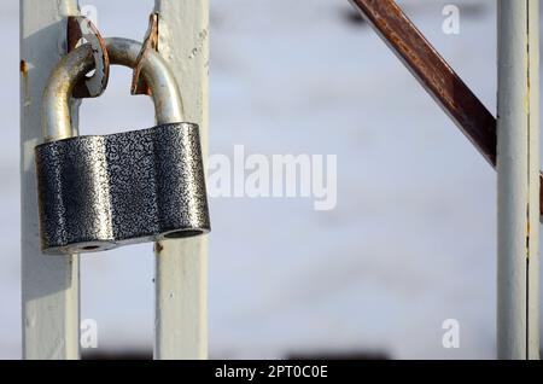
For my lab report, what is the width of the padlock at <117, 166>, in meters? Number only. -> 0.073
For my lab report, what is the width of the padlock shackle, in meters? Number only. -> 0.060
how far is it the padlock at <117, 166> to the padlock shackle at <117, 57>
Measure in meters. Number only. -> 0.055
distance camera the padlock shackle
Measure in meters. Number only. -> 0.609
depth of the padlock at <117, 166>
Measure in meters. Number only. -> 0.586
